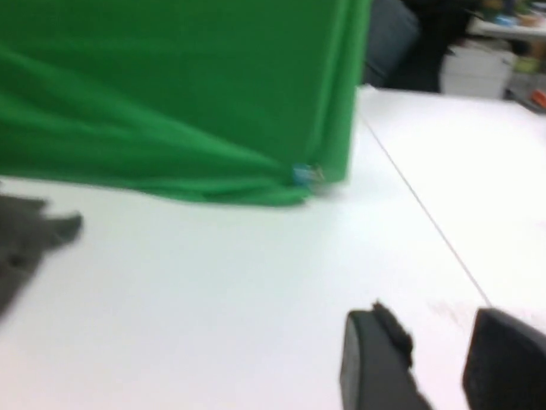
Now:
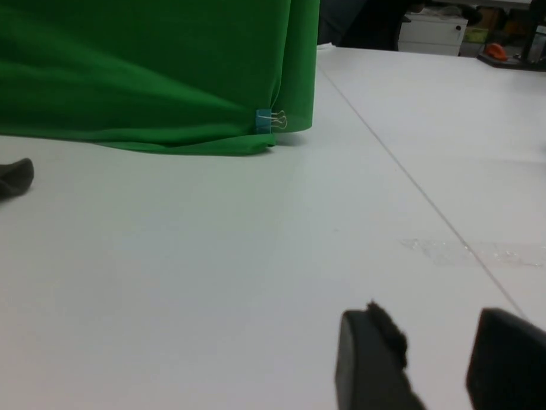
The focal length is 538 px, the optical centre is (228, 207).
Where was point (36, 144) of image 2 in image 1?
[87, 192]
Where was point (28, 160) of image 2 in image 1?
[80, 215]
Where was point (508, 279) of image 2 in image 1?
hidden
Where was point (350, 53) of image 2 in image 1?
[391, 98]
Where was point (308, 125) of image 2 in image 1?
[345, 177]
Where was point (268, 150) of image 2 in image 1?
[303, 201]
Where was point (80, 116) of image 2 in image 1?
[127, 167]
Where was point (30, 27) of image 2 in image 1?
[85, 86]
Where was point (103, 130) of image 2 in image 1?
[147, 180]
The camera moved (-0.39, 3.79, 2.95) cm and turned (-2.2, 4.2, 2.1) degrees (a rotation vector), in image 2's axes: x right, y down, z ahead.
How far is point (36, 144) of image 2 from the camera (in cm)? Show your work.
In image 1: (87, 192)
Lens distortion: small
Without the rotation = (87, 192) rotated by (2.2, -4.2, -2.1) degrees = (43, 177)
Shift in y = 177 - 144 = 33 px
Pixels from centre = 177 - 207 = -30 px
Depth = (focal length * move down - pixels from centre * move ahead) / shift = (538 * 3.79 - (-30) * 2.95) / 33 = (2039.02 - (-88.5)) / 33 = 2127.52 / 33 = 64.5 cm
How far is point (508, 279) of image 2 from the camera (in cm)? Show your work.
In image 1: hidden, so can't triangulate
Depth by eye: about 47.6 cm
